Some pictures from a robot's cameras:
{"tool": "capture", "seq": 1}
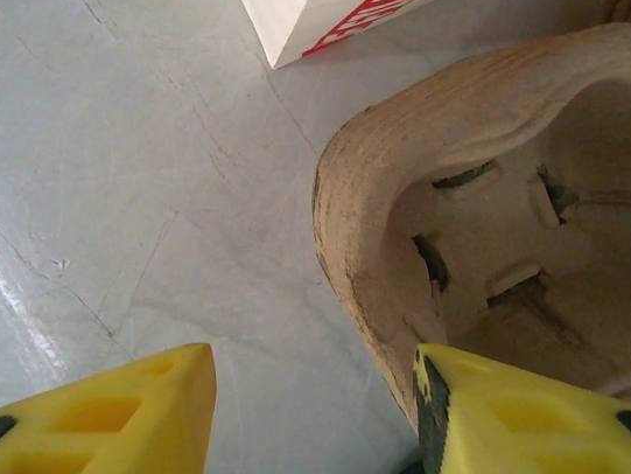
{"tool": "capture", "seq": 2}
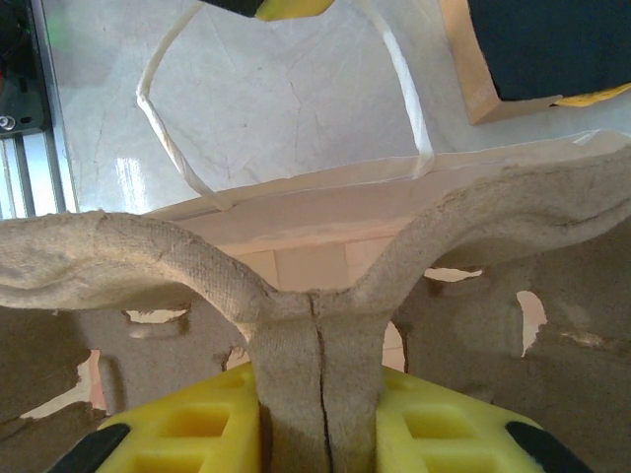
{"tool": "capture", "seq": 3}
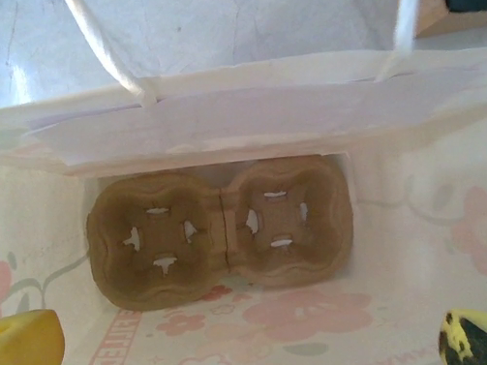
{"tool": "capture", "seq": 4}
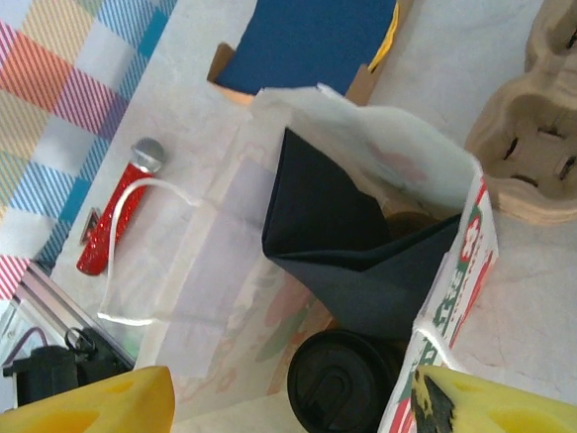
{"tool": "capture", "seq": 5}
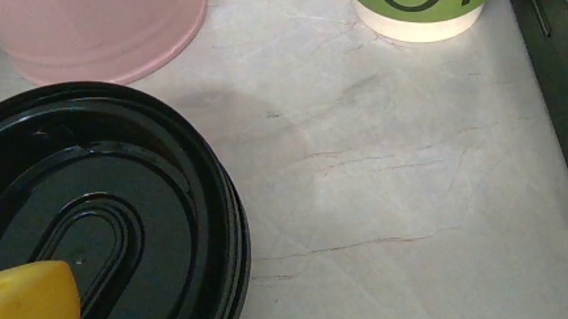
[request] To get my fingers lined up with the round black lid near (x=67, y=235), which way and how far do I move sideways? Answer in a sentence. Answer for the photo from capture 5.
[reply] Centering the tool tip on the round black lid near (x=67, y=235) calls for a sideways translation of 74 millimetres left.
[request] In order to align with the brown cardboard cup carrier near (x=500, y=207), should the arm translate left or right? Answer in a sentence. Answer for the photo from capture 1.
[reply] Horizontally, the brown cardboard cup carrier near (x=500, y=207) is offset from the gripper to the right.
